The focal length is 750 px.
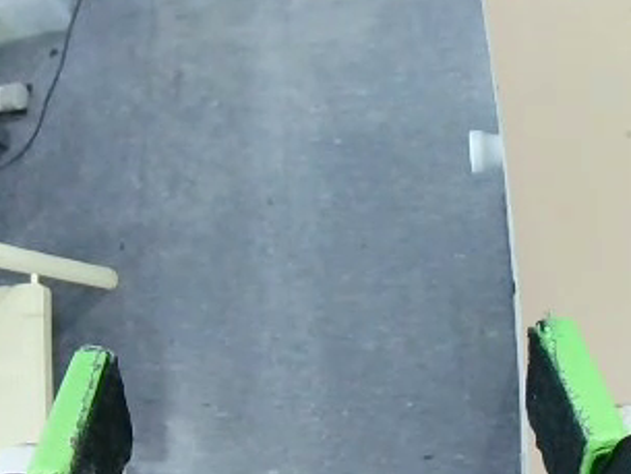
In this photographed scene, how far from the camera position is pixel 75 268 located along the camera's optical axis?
132.4 cm

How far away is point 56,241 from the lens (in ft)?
4.838

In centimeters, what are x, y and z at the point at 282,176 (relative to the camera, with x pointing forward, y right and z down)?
(140.8, -6.2, -11.2)

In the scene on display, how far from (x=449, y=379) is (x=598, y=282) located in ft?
2.928

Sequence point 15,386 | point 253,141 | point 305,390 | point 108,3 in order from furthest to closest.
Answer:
point 108,3 > point 253,141 > point 305,390 > point 15,386

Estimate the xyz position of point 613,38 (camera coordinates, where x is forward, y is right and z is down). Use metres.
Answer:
(0.433, 0.188, -0.120)

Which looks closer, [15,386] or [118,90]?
[15,386]

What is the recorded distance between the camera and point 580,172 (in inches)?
16.51

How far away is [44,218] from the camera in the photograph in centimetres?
149.2

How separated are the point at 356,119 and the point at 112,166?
50.5 centimetres

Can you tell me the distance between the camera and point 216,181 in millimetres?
1432

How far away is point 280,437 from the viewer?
4.263 ft

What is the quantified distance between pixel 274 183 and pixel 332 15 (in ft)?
1.201

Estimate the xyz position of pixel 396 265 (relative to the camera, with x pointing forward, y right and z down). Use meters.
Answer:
(1.327, 0.143, 0.053)

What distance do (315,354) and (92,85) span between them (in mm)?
750

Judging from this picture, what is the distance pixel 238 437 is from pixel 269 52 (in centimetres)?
75.0

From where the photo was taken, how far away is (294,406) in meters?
1.308

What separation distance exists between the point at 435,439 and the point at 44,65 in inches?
45.15

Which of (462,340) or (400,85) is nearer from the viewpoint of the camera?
(462,340)

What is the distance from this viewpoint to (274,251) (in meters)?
1.378

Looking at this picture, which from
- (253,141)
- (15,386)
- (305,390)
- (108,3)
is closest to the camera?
(15,386)

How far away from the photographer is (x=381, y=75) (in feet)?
4.643
